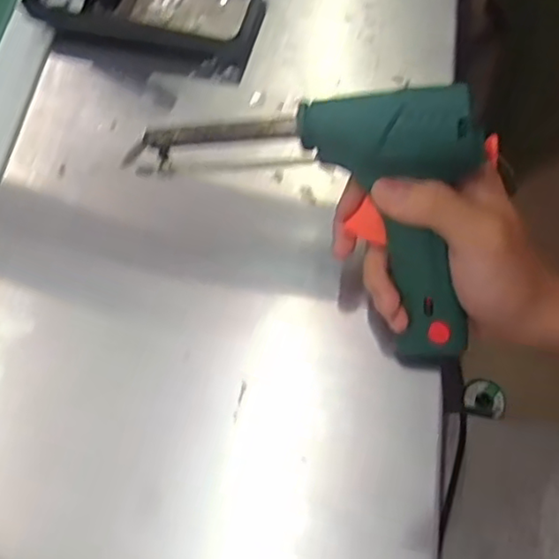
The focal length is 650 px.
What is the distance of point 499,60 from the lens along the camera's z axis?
1.044 metres

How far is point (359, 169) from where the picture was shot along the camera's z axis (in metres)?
0.325

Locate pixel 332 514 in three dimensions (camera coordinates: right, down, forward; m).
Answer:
(0.029, 0.124, 0.351)

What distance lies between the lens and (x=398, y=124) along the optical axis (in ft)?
1.009

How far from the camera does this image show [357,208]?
34.5 cm

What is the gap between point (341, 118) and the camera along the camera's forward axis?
32.1 centimetres

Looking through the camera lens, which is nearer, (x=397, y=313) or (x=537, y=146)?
(x=397, y=313)

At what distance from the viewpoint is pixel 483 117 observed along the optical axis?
1144mm

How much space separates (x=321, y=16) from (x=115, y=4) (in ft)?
0.511

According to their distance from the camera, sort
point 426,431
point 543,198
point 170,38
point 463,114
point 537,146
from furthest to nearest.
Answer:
point 543,198, point 537,146, point 170,38, point 426,431, point 463,114

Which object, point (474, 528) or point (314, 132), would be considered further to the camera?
point (474, 528)

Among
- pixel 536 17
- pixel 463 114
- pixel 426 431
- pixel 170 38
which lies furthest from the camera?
pixel 536 17

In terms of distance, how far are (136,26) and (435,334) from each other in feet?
0.996

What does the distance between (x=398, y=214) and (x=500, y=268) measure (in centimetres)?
5.6

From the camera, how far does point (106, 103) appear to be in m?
0.468

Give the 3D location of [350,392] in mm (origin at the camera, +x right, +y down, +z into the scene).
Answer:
(42, 65, 379)

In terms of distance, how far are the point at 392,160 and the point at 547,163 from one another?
103.7 centimetres

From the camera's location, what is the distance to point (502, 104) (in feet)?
3.654

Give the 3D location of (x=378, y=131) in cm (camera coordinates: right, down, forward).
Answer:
(4.9, -7.3, 31.3)

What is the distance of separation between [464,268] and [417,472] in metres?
0.140

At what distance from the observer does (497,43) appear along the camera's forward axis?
101.9cm

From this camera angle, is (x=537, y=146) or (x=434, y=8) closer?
(x=434, y=8)

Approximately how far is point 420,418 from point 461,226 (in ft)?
0.436
